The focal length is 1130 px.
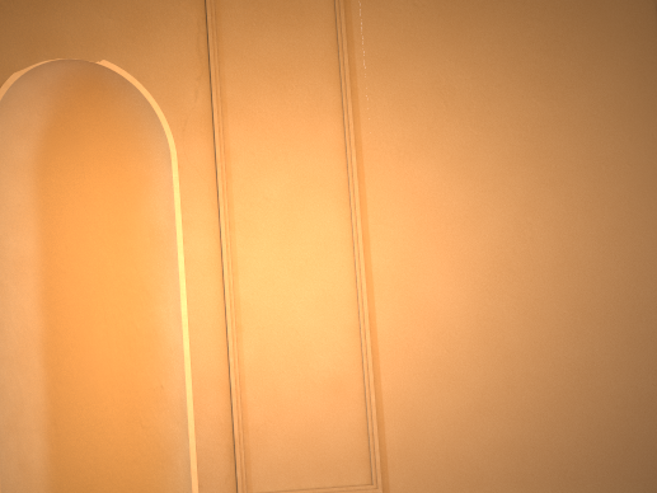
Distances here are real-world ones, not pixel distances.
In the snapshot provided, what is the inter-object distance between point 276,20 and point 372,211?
3.57 ft

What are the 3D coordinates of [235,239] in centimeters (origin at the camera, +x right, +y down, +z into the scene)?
(-46, -3, 554)

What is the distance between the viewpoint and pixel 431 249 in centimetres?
565

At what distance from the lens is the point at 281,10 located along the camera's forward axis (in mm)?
5774

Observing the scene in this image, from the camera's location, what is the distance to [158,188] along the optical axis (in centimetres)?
562

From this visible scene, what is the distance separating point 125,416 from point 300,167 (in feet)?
5.01

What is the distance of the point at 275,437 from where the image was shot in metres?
5.43

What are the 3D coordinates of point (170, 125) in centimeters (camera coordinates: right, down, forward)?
(-78, -60, 553)

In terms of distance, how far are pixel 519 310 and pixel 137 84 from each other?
7.12ft

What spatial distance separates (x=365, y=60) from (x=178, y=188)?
1.17 m

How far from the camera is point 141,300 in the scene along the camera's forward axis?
5.63 metres

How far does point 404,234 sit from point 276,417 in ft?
3.65

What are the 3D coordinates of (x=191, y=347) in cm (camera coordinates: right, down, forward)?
(-66, 49, 538)

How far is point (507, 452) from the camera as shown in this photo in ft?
18.0

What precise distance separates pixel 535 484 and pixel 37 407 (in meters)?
2.45

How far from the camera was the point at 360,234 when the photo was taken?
18.5 feet

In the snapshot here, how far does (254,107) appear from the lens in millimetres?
5664

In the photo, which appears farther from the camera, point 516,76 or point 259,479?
point 516,76

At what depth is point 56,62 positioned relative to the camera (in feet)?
17.6
